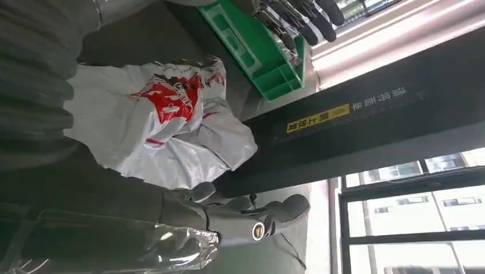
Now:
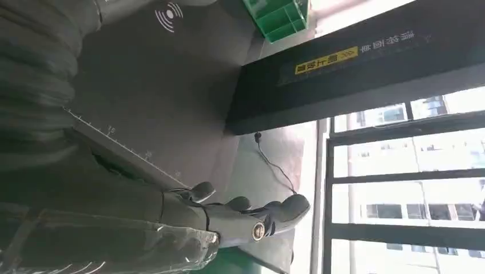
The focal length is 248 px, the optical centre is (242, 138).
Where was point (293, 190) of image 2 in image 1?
[298, 258]
